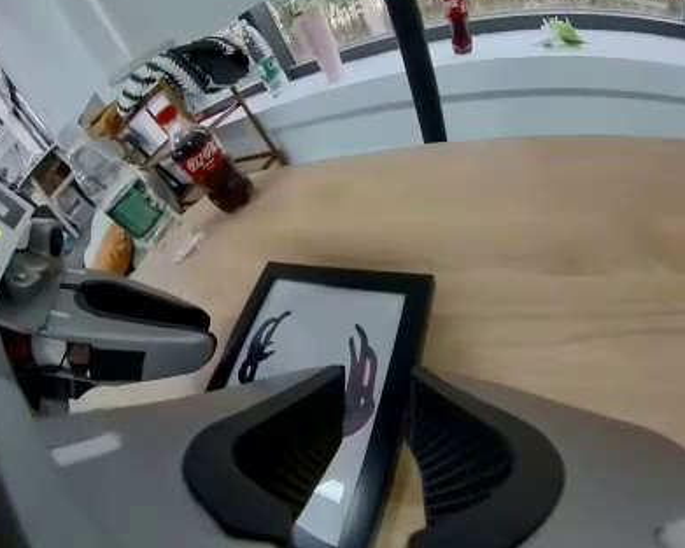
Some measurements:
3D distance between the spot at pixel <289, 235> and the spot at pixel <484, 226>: 18.6 cm
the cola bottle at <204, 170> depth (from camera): 29.9 cm
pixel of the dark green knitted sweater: not in this picture
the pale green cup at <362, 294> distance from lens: no pale green cup visible
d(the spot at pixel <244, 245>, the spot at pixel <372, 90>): 68.1 cm
